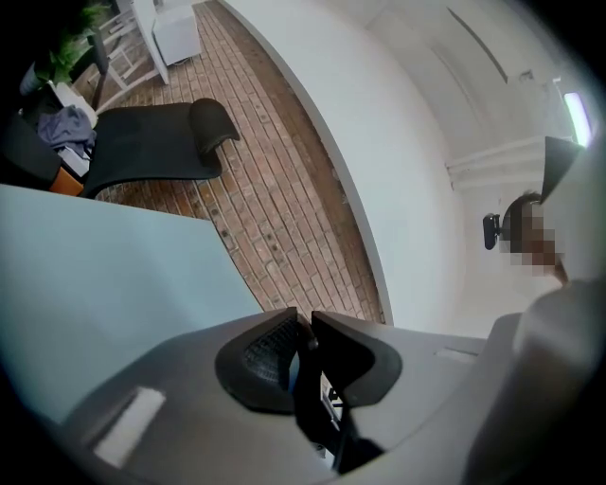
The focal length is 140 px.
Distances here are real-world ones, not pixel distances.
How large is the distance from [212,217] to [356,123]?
897mm

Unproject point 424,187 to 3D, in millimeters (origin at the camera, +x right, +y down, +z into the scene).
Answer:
(917, -403, 846)

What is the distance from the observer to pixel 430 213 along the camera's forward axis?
879mm

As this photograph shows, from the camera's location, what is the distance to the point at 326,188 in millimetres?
757

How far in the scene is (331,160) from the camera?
0.701 metres

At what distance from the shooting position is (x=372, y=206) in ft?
2.249

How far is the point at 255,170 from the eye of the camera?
2.088 ft

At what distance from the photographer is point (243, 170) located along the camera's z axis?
62.0cm

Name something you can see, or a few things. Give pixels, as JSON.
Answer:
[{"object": "thin dark calculator", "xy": [312, 407]}]

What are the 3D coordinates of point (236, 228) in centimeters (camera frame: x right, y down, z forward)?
(-30.8, -5.5, 62.9)

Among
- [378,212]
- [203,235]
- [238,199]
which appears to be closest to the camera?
[203,235]

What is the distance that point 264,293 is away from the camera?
0.690 metres

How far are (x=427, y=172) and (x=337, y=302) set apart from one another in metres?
1.213

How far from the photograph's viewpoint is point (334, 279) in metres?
0.814

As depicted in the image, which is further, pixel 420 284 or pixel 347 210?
pixel 420 284

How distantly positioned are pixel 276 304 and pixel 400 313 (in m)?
0.858

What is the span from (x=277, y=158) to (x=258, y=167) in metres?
0.113

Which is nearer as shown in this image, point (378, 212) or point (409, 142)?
point (378, 212)
